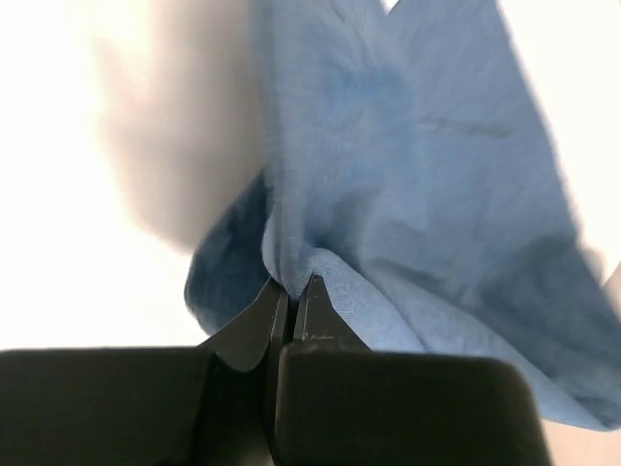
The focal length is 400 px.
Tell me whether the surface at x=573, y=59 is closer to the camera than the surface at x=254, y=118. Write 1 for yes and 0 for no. 0
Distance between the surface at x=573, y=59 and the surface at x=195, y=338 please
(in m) 0.470 m
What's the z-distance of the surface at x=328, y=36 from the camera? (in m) 0.262 m
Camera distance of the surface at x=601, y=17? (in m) 0.412 m
